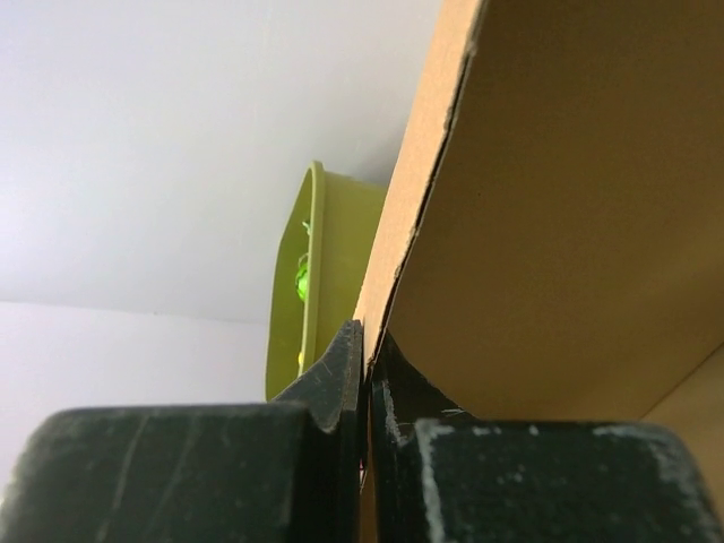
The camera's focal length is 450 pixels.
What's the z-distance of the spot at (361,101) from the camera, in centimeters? About 53.2 cm.
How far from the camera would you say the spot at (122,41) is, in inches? About 17.8 in.
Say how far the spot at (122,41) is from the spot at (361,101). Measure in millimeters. About 258 mm.
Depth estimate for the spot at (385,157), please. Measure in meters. About 0.611 m.
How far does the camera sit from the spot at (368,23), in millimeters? About 455 mm.
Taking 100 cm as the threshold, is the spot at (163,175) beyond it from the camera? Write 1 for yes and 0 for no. 0
